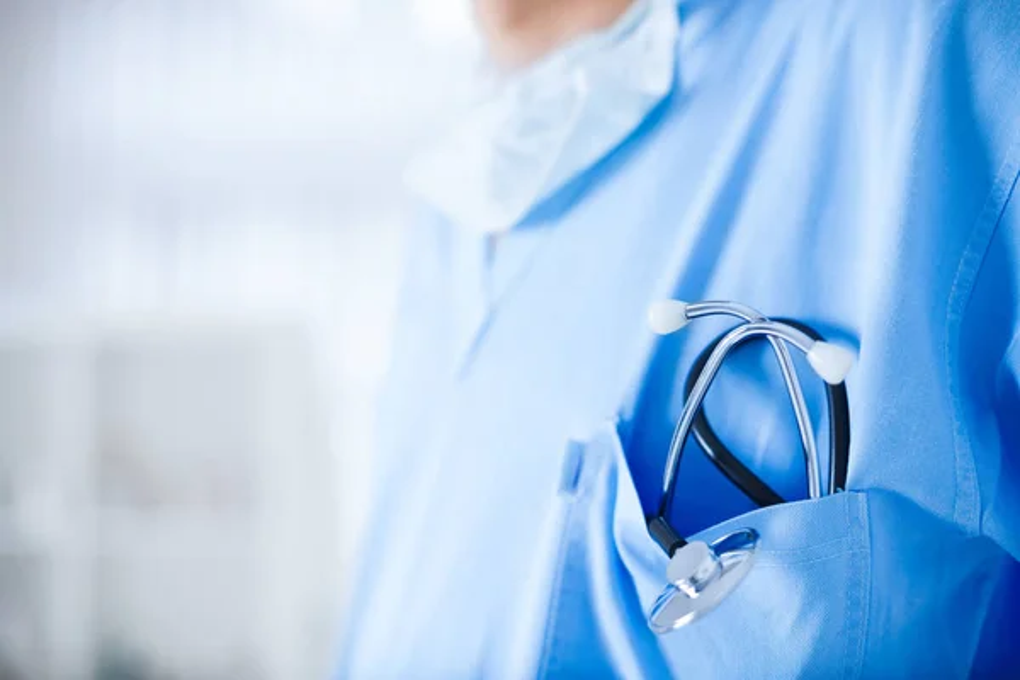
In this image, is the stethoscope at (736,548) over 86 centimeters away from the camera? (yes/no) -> No
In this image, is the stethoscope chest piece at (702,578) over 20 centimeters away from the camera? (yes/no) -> Yes
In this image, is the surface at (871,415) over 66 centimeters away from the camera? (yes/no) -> No
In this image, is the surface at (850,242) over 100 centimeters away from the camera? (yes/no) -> No
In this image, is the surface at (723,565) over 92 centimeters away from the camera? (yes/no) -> No
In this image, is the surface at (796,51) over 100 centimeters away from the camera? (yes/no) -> No
